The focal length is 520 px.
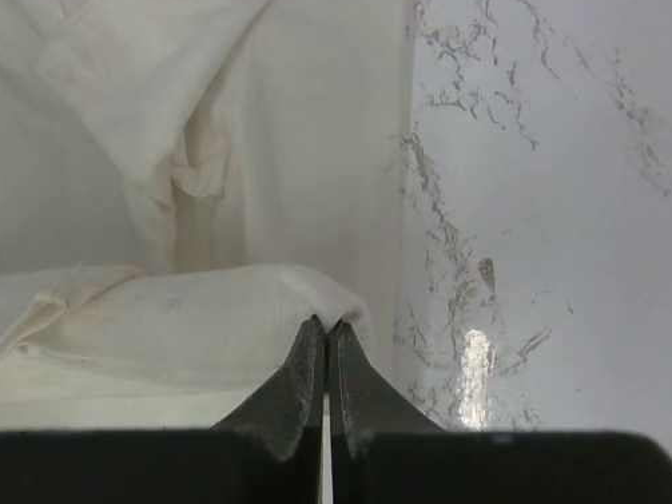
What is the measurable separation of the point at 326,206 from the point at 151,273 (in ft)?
0.295

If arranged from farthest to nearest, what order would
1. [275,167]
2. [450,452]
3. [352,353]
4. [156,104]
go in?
[275,167] → [156,104] → [352,353] → [450,452]

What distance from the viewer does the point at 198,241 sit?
0.250 m

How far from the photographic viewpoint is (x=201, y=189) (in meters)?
0.246

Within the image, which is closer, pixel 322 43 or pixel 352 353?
pixel 352 353

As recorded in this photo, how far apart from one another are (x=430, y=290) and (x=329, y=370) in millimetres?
145

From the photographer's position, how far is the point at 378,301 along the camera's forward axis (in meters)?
0.248

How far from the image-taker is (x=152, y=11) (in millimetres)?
242

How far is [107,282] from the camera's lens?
202 millimetres

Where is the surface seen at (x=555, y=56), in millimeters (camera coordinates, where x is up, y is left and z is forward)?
(89, -100, 239)

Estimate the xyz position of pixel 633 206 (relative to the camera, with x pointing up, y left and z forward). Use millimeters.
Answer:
(21, -135, 236)

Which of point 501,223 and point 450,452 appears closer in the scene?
point 450,452

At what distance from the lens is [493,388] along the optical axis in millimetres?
244

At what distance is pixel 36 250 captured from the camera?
0.266 meters

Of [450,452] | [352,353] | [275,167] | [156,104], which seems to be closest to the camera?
[450,452]

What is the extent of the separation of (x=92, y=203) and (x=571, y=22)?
9.59 inches

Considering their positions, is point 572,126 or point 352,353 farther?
point 572,126

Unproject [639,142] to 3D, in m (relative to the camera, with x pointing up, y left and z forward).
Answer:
(0.049, -0.137, 0.235)

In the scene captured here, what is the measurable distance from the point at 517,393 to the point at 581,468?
0.228 meters

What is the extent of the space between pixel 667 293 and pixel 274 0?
22.9 centimetres

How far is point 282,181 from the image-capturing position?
25.0 cm

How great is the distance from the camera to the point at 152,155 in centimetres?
22.6
